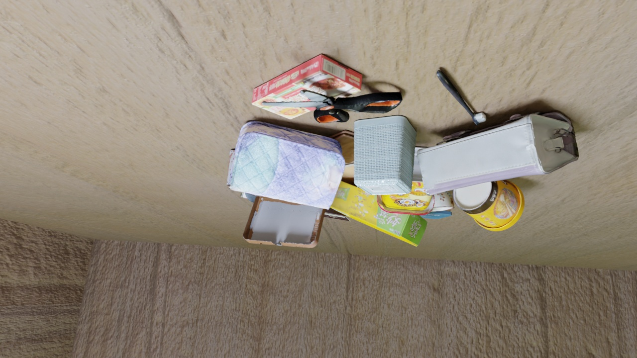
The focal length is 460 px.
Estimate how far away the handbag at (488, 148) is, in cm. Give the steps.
Endpoints: (420, 171), (574, 133)
Physical span ≈ 25.0 cm
Span in pixels = √((574 − 420)² + (171 − 133)²) = 159 px
Depth = focal length × physical span ÷ span in pixels = 460 × 25.0 ÷ 159 = 72.3 cm
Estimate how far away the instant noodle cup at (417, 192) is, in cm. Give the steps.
Endpoints: (417, 147), (417, 215)
Physical span ≈ 13.3 cm
Span in pixels = 215 − 147 = 68 px
Depth = focal length × physical span ÷ span in pixels = 460 × 13.3 ÷ 68 = 90.0 cm
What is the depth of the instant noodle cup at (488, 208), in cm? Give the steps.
Endpoints: (453, 203), (524, 203)
Physical span ≈ 15.4 cm
Span in pixels = 524 − 453 = 71 px
Depth = focal length × physical span ÷ span in pixels = 460 × 15.4 ÷ 71 = 99.8 cm
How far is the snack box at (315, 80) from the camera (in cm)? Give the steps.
Endpoints: (255, 106), (351, 68)
Physical span ≈ 14.3 cm
Span in pixels = √((351 − 255)² + (106 − 68)²) = 103 px
Depth = focal length × physical span ÷ span in pixels = 460 × 14.3 ÷ 103 = 63.9 cm
